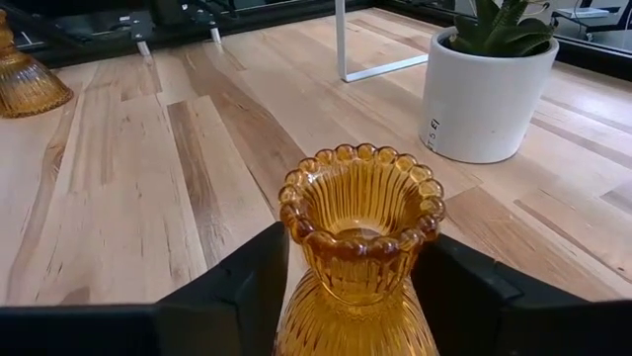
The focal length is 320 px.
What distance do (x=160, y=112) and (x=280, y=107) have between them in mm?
124

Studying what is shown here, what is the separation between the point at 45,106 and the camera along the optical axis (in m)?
0.339

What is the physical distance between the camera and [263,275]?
7.3 centimetres

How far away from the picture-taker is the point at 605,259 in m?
0.161

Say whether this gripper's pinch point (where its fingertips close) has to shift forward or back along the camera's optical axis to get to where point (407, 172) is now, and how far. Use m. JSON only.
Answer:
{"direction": "back", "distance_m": 0.021}

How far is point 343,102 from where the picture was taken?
12.29 inches

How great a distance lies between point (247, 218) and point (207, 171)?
6.3 cm

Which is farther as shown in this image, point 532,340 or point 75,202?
point 75,202

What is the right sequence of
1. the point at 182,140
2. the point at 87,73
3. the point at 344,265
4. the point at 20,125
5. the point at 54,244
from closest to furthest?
the point at 344,265
the point at 54,244
the point at 182,140
the point at 20,125
the point at 87,73

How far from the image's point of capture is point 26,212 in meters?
0.215

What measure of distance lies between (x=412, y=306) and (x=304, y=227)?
0.172ft

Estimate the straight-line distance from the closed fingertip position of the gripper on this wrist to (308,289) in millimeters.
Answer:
26

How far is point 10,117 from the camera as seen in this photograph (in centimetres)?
33.3

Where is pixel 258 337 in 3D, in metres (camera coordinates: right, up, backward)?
(-0.014, -0.035, -0.071)

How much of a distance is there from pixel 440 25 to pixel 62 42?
0.564 meters

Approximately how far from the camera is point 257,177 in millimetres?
229

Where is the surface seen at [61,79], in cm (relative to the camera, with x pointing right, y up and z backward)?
(-34.0, 13.2, -41.6)

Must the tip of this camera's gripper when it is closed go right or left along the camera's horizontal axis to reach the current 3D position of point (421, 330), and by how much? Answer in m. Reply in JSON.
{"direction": "right", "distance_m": 0.022}

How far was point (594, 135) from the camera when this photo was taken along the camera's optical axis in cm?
24.3

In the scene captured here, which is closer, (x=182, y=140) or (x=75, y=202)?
(x=75, y=202)

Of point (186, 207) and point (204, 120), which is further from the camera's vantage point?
point (204, 120)

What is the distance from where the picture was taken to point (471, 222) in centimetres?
18.5

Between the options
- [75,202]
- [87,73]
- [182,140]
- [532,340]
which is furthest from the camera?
[87,73]

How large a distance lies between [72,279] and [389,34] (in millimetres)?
478

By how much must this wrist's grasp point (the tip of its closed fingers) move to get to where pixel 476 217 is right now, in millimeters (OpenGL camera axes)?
(82, -4, -79)

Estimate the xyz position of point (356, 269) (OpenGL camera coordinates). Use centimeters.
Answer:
(0.9, -2.1, -7.3)

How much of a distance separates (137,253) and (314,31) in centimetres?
45.1
